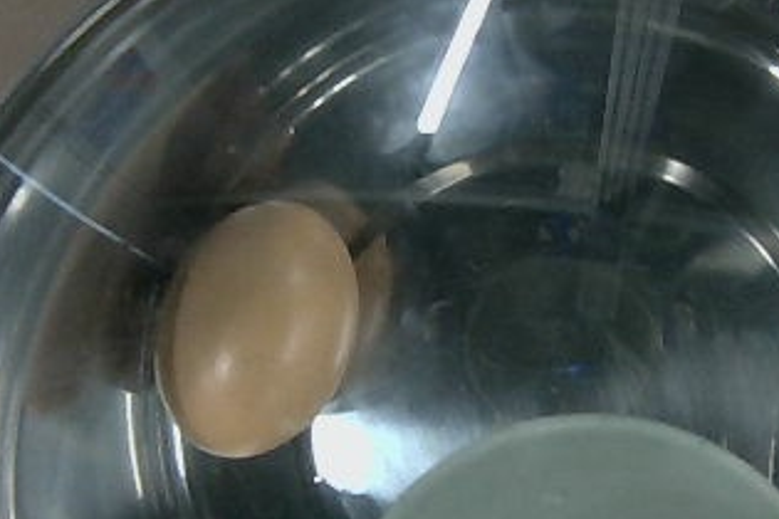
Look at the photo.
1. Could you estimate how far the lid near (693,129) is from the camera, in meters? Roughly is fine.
0.27 meters
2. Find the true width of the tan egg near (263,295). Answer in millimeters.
40 millimeters
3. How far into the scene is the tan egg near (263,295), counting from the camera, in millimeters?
246 millimeters
